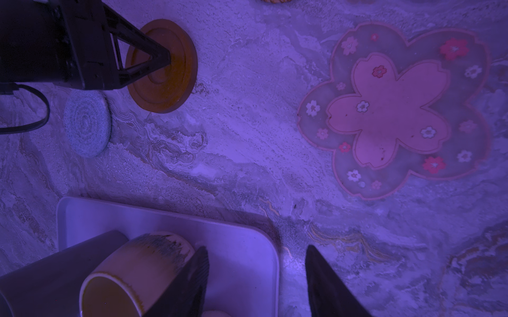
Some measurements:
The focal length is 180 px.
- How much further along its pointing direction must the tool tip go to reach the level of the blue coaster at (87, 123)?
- 21.5 centimeters
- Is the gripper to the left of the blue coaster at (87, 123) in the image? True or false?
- false
